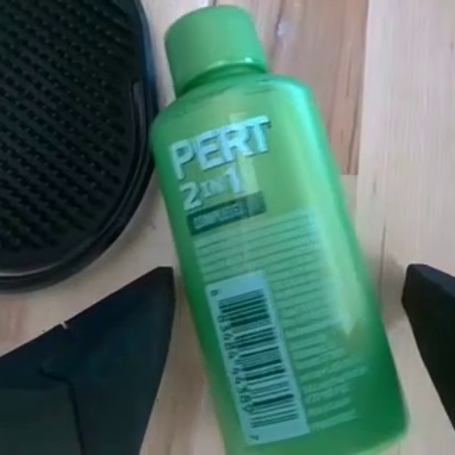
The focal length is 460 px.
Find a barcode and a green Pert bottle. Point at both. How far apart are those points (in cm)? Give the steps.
Barcode: at (256, 361), depth ≈ 8.6 cm
Green Pert bottle: at (300, 368), depth ≈ 8.5 cm
Offset across the image ≈ 0.8 cm
Depth offset = 8.6 - 8.5 = 0.1 cm
Distance = √(offset across the image² + depth offset²) = √(0.8² + 0.1²) = 0.8 cm
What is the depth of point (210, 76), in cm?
9.6
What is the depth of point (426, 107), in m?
0.120
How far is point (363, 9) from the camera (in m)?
0.124
